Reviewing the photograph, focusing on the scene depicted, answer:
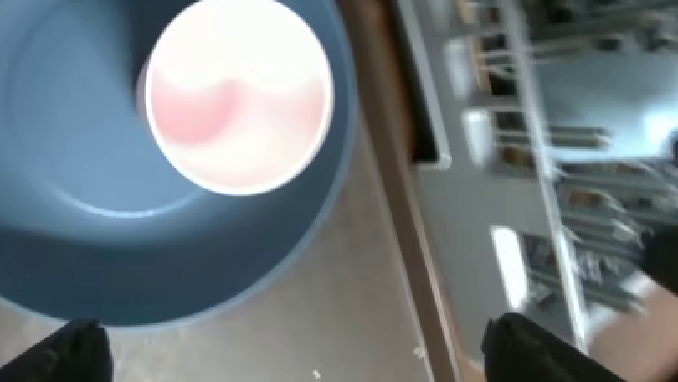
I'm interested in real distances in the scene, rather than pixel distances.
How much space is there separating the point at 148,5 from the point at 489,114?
190 millimetres

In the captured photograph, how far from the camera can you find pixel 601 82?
12.97 inches

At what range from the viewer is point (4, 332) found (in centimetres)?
25.2

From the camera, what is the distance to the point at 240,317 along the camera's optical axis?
313 millimetres

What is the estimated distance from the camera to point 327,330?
343 mm

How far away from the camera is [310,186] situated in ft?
0.92

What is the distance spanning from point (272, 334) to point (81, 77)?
0.18 m

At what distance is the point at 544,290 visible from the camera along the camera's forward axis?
325 millimetres

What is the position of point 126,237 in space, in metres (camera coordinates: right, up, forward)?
(-0.108, -0.023, 0.271)

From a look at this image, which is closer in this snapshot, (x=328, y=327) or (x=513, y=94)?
(x=513, y=94)

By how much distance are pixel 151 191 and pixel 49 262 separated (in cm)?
6.0

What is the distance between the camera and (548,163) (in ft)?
0.91

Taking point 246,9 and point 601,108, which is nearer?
point 246,9

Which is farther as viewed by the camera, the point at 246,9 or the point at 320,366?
the point at 320,366

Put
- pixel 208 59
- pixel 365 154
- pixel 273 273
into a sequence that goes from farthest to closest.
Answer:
pixel 365 154 > pixel 273 273 > pixel 208 59

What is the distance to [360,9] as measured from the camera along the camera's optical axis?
316 millimetres

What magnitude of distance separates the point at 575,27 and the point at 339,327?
0.27 m

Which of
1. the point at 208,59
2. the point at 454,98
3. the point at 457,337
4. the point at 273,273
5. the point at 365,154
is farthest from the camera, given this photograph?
the point at 457,337

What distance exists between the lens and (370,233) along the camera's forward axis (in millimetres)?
349

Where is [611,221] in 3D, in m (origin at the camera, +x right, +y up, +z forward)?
(0.157, -0.017, 0.329)

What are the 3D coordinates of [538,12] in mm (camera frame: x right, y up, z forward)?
(137, 124, 380)

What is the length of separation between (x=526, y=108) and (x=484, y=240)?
3.71 inches

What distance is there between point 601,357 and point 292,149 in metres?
0.39
